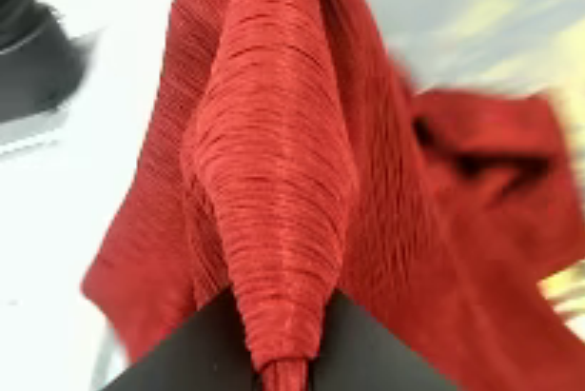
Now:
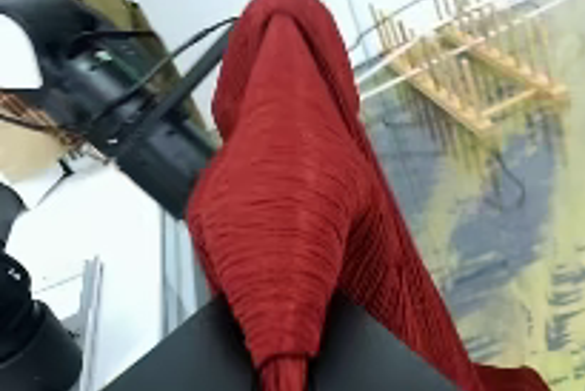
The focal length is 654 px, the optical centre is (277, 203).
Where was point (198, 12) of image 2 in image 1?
out of view
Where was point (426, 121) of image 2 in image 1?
out of view
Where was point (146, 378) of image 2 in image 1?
on the gripper
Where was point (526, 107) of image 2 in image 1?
out of view
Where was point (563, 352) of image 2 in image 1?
out of view
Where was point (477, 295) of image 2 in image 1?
[515, 46]
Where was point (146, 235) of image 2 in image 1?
out of view
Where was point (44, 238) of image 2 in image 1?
out of view
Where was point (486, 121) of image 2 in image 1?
out of view
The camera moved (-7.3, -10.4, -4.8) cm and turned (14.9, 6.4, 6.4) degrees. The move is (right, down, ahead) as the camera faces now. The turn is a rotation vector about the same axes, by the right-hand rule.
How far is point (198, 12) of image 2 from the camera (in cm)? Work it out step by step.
Same point in image 1: out of view, so can't triangulate
Depth ≈ 115.9 cm
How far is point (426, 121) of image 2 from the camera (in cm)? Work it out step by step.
Same point in image 1: out of view, so can't triangulate
Depth ≈ 105.6 cm
